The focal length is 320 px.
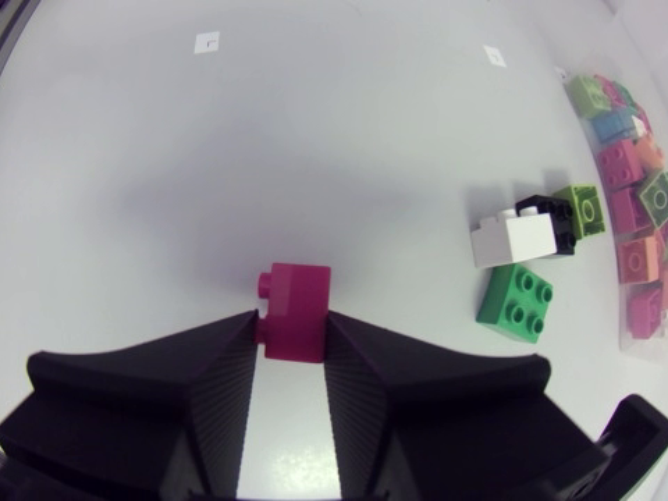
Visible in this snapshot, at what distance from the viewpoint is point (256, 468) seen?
125mm

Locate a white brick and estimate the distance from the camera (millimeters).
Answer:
(512, 240), 123 millimeters

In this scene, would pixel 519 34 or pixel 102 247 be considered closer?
pixel 102 247

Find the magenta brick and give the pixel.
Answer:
[295, 312]

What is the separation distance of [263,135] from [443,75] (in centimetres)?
11.8

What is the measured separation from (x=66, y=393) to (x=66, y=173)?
0.161 metres

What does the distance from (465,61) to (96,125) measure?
0.778 feet

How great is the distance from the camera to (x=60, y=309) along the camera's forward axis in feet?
0.393

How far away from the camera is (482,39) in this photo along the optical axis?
0.180 meters

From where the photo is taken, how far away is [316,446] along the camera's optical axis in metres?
0.131

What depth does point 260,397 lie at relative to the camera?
131 mm

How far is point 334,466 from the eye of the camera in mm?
130

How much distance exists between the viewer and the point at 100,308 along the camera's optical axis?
0.124 metres

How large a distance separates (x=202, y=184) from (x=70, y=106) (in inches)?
4.71

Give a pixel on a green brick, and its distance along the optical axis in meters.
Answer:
(517, 301), 0.133 meters

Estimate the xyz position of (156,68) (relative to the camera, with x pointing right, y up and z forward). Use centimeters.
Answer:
(-10.3, 10.9, 14.4)

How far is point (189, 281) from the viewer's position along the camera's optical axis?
5.23 inches

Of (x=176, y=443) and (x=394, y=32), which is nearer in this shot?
(x=176, y=443)

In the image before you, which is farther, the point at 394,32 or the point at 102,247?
the point at 394,32

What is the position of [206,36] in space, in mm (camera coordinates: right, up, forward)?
(-75, 132, 151)

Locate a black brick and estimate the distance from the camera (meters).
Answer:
[546,209], 0.141 meters
